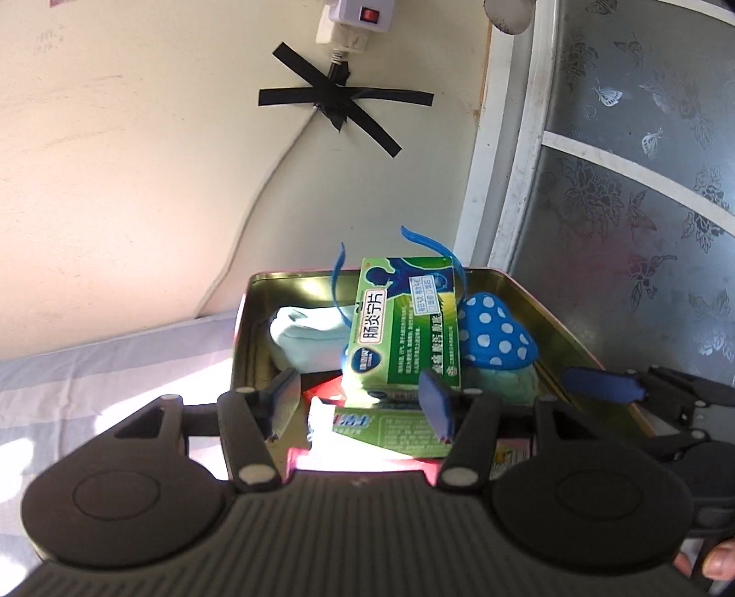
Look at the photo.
Estimate how far from the lens the surface at (230, 188) is. (Unit: cm) Number only.
=> 33.7
distance camera the surface at (281, 141)
(Unit: cm) Number only.
=> 34.1
How far is the surface at (241, 241) from me, looking through this camera? (Unit: cm) Number only.
=> 37.5
camera to the surface at (179, 368) distance pls
(Unit: cm) Number only.
=> 30.7
How far from the camera would you say the surface at (358, 29) is? (Unit: cm) Number only.
=> 27.7
Please tell me the depth of the surface at (316, 135) as seen from the camera. (Unit: cm) Number only.
=> 35.8
The surface at (264, 136): less than 20 cm from camera? True or false?
=> False
